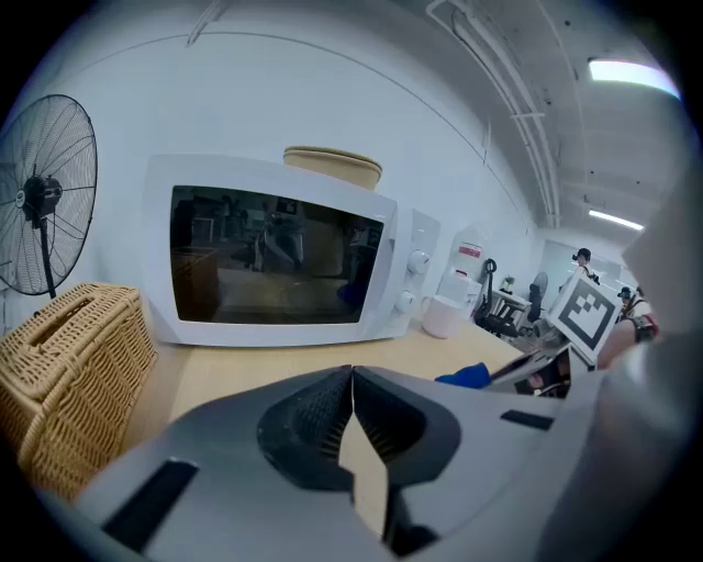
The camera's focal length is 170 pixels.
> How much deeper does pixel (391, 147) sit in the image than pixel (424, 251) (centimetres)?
60.6 cm
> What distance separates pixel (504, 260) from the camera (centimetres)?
204.9 cm
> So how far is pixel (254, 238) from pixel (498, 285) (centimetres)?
324.4 cm
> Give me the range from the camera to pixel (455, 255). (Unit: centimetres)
137.9 cm
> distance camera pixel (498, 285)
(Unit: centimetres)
220.3 cm
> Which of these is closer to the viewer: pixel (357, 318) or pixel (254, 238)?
pixel (254, 238)
